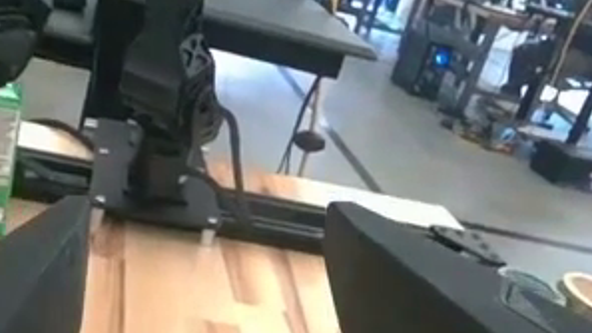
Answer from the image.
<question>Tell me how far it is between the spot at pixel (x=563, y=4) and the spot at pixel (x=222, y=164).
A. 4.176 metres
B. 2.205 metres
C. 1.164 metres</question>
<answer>A</answer>
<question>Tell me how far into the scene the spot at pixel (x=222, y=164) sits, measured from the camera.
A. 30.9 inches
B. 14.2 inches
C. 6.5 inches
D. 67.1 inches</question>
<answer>A</answer>
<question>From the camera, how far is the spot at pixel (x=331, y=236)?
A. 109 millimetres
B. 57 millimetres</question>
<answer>A</answer>
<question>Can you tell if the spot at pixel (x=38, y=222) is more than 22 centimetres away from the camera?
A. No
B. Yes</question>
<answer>A</answer>
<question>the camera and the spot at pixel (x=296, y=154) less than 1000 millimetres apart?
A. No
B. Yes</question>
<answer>A</answer>
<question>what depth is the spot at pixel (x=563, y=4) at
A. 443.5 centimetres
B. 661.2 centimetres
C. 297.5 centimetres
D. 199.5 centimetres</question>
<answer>A</answer>
